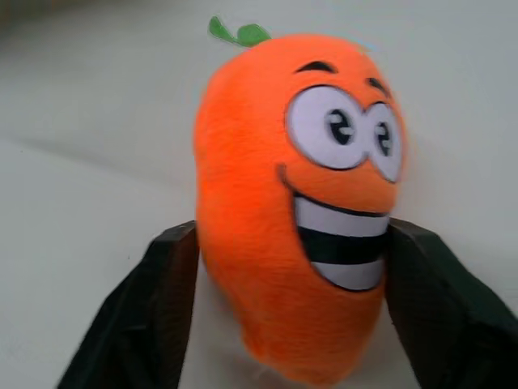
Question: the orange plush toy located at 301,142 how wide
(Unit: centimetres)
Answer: 5.1 cm.

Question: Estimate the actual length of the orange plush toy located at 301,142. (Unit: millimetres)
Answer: 93 mm.

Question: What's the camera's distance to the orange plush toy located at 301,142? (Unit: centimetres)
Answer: 7.7 cm.

